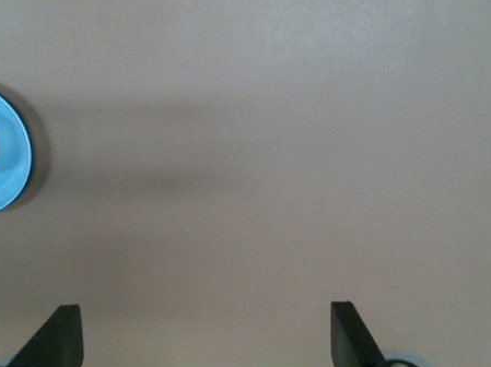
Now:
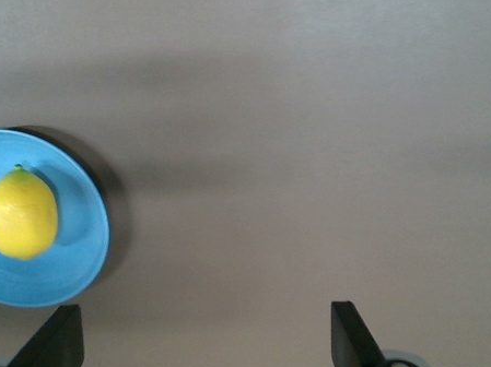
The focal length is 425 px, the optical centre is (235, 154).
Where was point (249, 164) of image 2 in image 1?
[137, 118]
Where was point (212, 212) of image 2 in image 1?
[109, 153]
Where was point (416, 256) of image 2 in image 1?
[254, 194]
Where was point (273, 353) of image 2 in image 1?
[152, 268]
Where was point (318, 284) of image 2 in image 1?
[185, 213]
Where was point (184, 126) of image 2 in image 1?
[91, 87]
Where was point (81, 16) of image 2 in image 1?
[23, 5]
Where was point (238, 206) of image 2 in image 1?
[128, 150]
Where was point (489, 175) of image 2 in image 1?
[303, 137]
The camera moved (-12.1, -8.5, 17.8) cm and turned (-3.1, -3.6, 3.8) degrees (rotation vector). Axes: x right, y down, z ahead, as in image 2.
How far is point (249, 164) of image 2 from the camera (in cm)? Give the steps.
In image 1: (137, 118)
Lens distortion: small
With the camera's turn undone = (137, 118) rotated by (3.1, 3.6, -3.8) degrees = (161, 101)
Shift in x = 161 - 249 = -88 px
Pixels from centre = 161 - 235 = -74 px
Depth = (focal length * move right - pixels from centre * move ahead) / shift = (425 * (-12.1) - (-74) * 17.8) / (-88) = (-5142.5 - (-1317.2)) / (-88) = -3825.3 / (-88) = 43.5 cm
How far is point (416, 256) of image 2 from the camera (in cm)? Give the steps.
In image 1: (254, 194)
Lens distortion: small
With the camera's turn undone = (254, 194) rotated by (3.1, 3.6, -3.8) degrees = (283, 169)
Shift in x = 283 - 416 = -133 px
Pixels from centre = 283 - 235 = 48 px
Depth = (focal length * move right - pixels from centre * move ahead) / shift = (425 * (-12.1) - 48 * 17.8) / (-133) = (-5142.5 - 854.4) / (-133) = -5996.9 / (-133) = 45.1 cm
